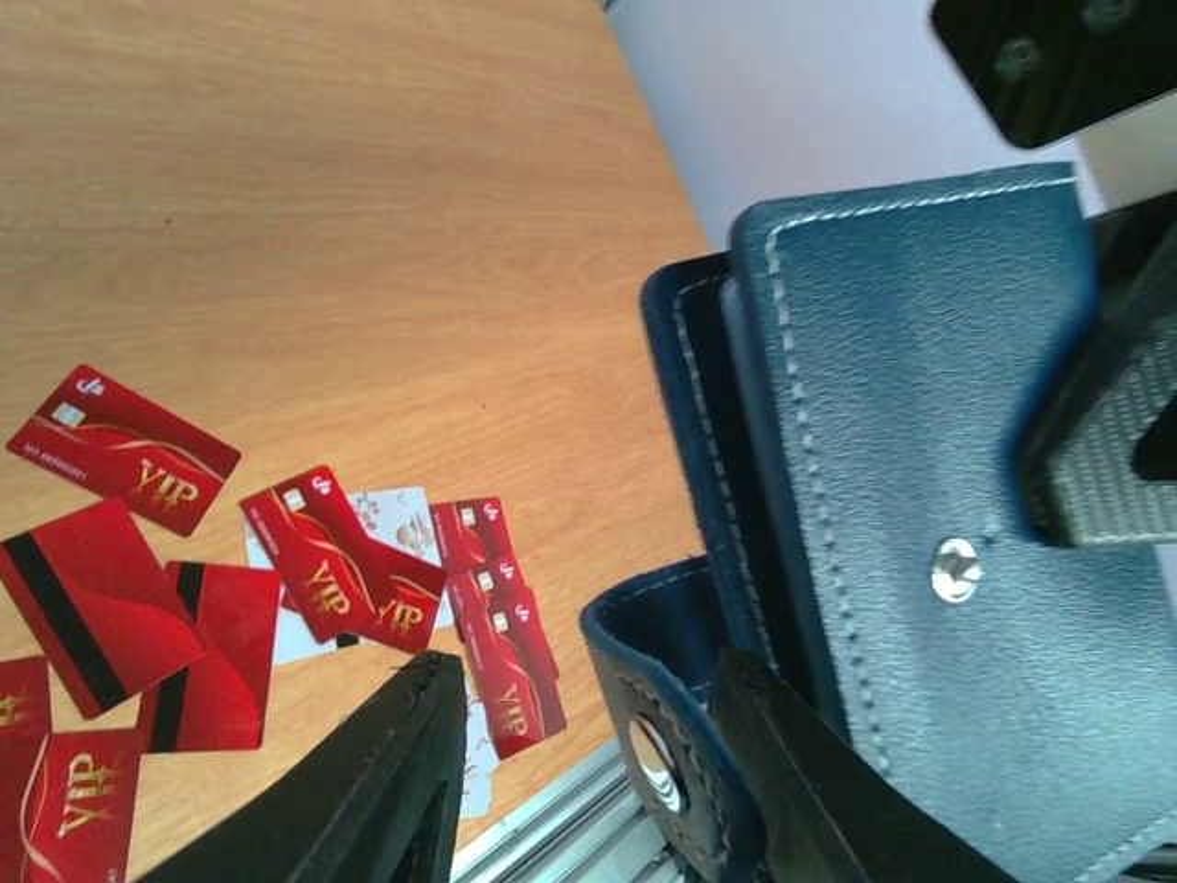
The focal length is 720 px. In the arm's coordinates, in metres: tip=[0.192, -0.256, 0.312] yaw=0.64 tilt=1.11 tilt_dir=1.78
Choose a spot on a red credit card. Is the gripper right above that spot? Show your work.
Red credit card: pixel (96, 433)
Where the gripper would land: (587, 691)
Error right in the picture ≈ -0.054 m
Error up in the picture ≈ 0.145 m
Picture right, in the arm's axes = (cos(yaw), sin(yaw)) = (cos(0.64), sin(0.64)) = (0.802, 0.597)
Picture up, in the arm's axes = (-sin(yaw), cos(yaw)) = (-0.597, 0.802)
Move = error right * picture right + error up * picture up = -0.054 * (0.802, 0.597) + 0.145 * (-0.597, 0.802) = (-0.130, 0.084) m
New position = tip + move = (0.192, -0.256) + (-0.130, 0.084) = (0.062, -0.172) m
Distance to move = sqrt((-0.130)^2 + 0.084^2) = 0.155 m
Lined up (within 0.02 m)? 0.155 >= 0.02, so no
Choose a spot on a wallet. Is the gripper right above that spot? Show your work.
Wallet: pixel (856, 363)
Where the gripper would land: (587, 691)
Error right in the picture ≈ 0.010 m
Error up in the picture ≈ 0.035 m
Picture right, in the arm's axes = (cos(yaw), sin(yaw)) = (cos(0.64), sin(0.64)) = (0.802, 0.597)
Picture up, in the arm's axes = (-sin(yaw), cos(yaw)) = (-0.597, 0.802)
Move = error right * picture right + error up * picture up = 0.010 * (0.802, 0.597) + 0.035 * (-0.597, 0.802) = (-0.013, 0.034) m
New position = tip + move = (0.192, -0.256) + (-0.013, 0.034) = (0.179, -0.222) m
Distance to move = sqrt((-0.013)^2 + 0.034^2) = 0.036 m
Lined up (within 0.02 m)? 0.036 >= 0.02, so no
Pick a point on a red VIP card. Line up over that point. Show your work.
Red VIP card: pixel (83, 578)
Where the gripper would land: (587, 691)
Error right in the picture ≈ -0.039 m
Error up in the picture ≈ 0.078 m
Picture right, in the arm's axes = (cos(yaw), sin(yaw)) = (cos(0.64), sin(0.64)) = (0.802, 0.597)
Picture up, in the arm's axes = (-sin(yaw), cos(yaw)) = (-0.597, 0.802)
Move = error right * picture right + error up * picture up = -0.039 * (0.802, 0.597) + 0.078 * (-0.597, 0.802) = (-0.078, 0.039) m
New position = tip + move = (0.192, -0.256) + (-0.078, 0.039) = (0.114, -0.217) m
Distance to move = sqrt((-0.078)^2 + 0.039^2) = 0.087 m
Lined up to begin with (within 0.02 m)? 0.087 >= 0.02, so no
